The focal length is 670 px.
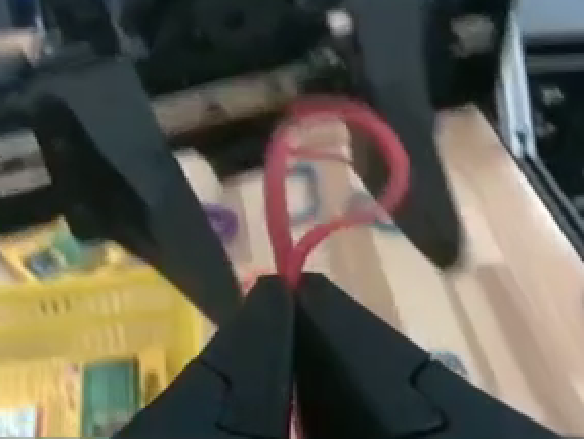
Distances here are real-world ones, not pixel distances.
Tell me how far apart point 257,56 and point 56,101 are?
63 mm

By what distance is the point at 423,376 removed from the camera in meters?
0.07

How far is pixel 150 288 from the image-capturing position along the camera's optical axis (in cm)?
39.4

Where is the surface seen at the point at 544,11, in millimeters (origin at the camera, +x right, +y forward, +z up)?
(987, 2659, 822)

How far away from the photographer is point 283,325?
8.6 centimetres

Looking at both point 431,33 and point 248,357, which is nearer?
point 248,357

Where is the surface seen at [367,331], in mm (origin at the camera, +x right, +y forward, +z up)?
(9, 85, -14)

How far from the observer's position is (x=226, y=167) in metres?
0.22

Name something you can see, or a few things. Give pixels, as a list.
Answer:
- red rubber band [298,204]

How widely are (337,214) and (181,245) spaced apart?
0.37 meters

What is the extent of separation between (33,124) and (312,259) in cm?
32.4

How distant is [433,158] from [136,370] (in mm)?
275

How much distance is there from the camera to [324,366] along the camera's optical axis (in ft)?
0.27

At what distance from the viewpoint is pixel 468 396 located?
2.70 inches

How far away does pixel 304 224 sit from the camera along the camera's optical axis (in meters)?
0.51

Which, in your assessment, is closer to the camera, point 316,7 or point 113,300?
point 316,7

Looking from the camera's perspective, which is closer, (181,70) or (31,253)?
(181,70)

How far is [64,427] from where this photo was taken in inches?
13.97
